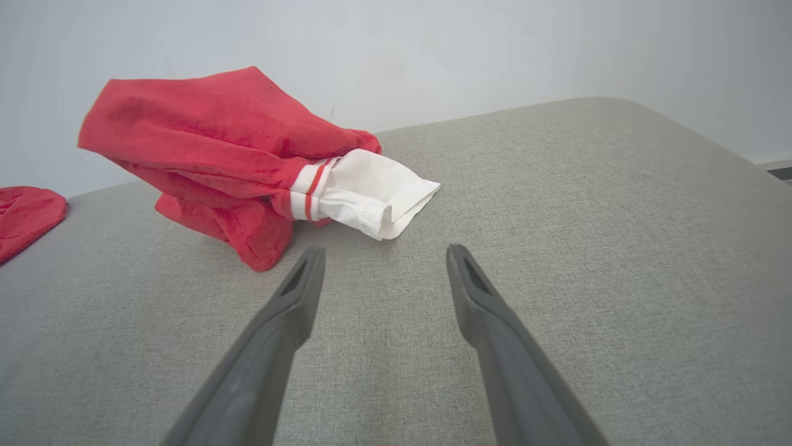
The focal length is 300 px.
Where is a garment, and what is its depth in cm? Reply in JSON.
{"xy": [229, 154], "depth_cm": 18.1}
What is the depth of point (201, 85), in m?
0.190
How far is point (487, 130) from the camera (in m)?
0.385
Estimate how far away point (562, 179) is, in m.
0.275
